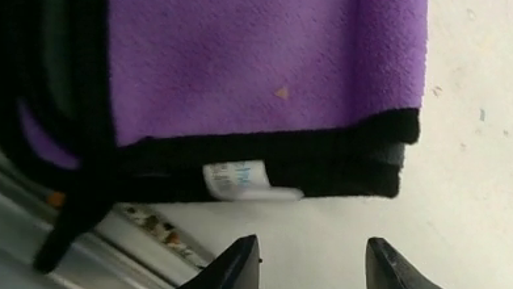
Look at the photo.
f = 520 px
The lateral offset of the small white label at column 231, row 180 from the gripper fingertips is 1in left.
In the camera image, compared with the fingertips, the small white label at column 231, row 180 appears higher.
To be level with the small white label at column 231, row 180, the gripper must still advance 1in.
